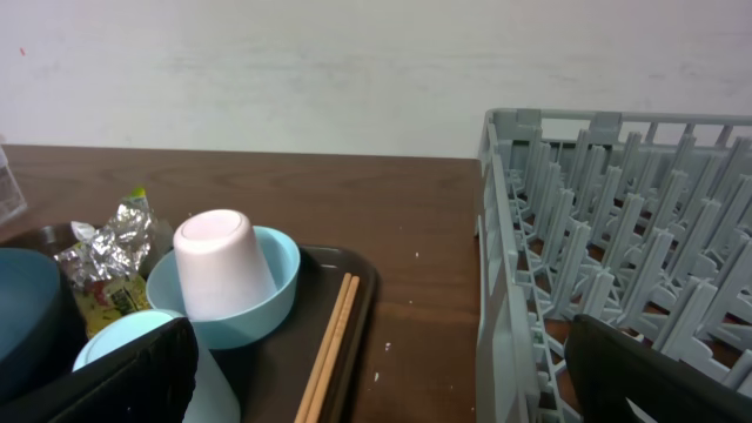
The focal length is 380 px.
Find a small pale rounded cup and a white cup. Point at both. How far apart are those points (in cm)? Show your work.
Small pale rounded cup: pixel (239, 329), depth ≈ 28.2 cm
White cup: pixel (223, 268), depth ≈ 27.5 cm
Offset in the image plane ≈ 4.7 cm
Depth offset = 28.2 - 27.5 = 0.7 cm
Total distance = sqrt(offset in the image plane^2 + depth offset^2) = sqrt(4.7^2 + 0.7^2) = 4.8 cm
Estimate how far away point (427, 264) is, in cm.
38.5
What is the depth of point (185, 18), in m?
0.563
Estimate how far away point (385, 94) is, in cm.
57.1
